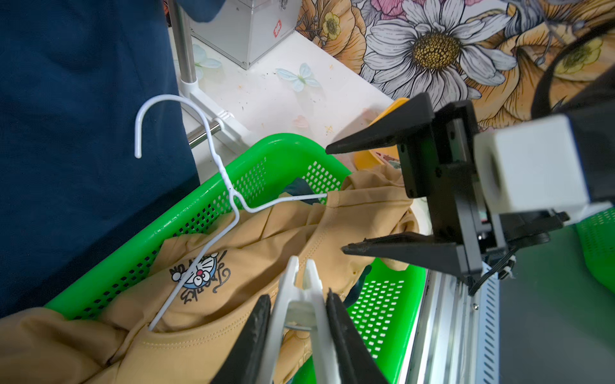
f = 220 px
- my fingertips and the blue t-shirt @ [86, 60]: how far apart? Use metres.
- about 0.200 metres
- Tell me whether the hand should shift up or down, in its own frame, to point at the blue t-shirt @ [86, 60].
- up
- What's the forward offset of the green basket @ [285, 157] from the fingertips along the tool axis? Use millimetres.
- about 247 millimetres
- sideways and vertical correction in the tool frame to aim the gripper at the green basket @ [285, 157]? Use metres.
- left by 0.024 metres and down by 0.024 metres
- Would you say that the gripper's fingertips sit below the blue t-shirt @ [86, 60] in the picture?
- yes
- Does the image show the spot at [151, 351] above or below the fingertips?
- below
